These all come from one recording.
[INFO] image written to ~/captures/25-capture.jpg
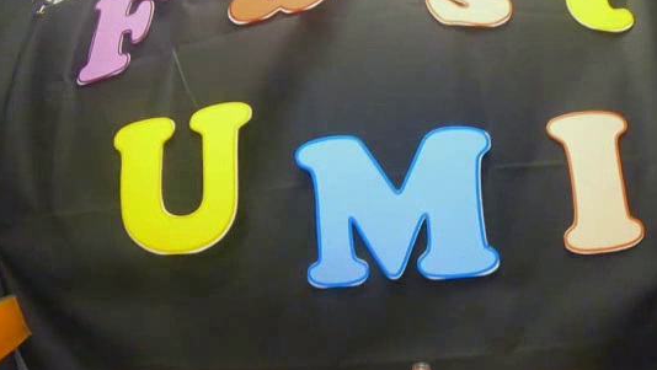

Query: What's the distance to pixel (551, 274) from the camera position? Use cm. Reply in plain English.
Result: Somewhere near 59.4 centimeters.
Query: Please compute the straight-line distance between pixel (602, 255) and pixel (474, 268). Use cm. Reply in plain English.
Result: About 24.9 centimeters, straight-line.
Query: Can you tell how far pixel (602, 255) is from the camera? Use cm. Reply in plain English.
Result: Maybe 57.3 centimeters.
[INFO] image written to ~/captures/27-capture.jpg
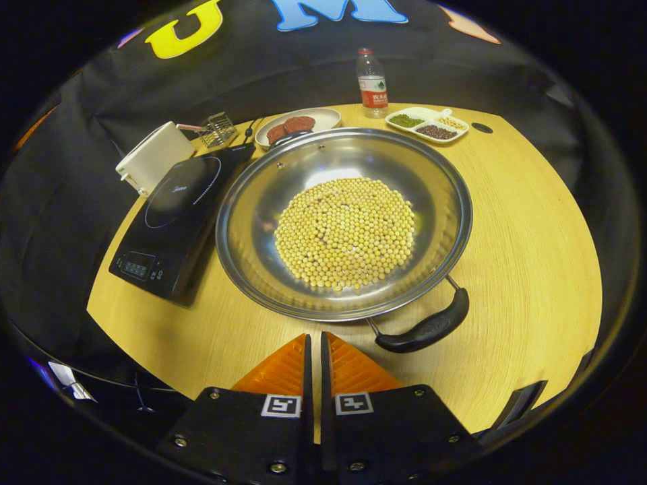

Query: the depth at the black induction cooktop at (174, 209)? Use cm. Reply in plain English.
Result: About 30.1 centimeters from the camera.
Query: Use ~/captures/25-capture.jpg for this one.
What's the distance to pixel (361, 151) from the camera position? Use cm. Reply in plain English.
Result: Somewhere near 68.6 centimeters.
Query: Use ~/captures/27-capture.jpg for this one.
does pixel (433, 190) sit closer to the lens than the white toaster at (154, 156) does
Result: yes
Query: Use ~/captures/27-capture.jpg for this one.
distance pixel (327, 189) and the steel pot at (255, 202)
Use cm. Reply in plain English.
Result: approx 9.8 centimeters
